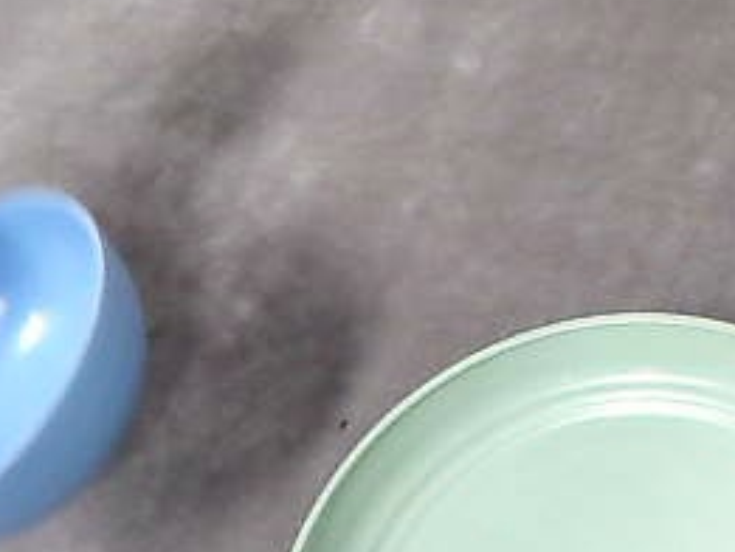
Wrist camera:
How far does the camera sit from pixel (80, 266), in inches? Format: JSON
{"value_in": 18.6}
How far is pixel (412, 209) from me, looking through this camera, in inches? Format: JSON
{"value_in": 19.6}
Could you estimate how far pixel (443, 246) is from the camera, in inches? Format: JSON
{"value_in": 18.9}
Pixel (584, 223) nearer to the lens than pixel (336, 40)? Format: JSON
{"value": true}
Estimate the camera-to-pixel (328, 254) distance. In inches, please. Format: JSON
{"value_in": 19.9}
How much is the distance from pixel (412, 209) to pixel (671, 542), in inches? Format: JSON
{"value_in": 7.0}
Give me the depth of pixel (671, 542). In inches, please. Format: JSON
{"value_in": 14.6}
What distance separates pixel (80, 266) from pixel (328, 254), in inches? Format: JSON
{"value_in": 3.9}
